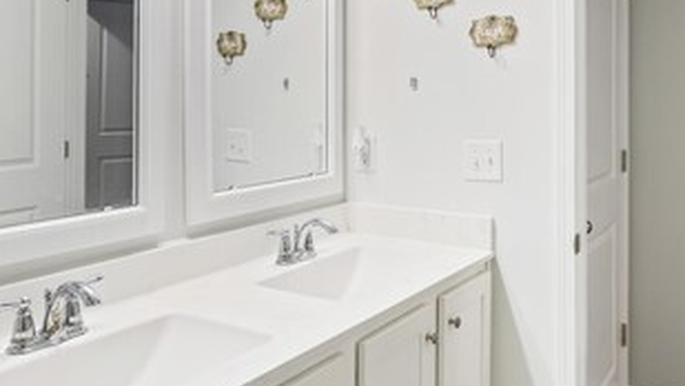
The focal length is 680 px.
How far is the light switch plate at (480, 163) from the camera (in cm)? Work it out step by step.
Edge pixels: (484, 139), (484, 183)
Actual size: about 13.4 cm
Size in the image = 183 - 139 = 44 px
Distance = focal length * actual size / size in the image = 680 * 13.4 / 44 = 207.1 cm
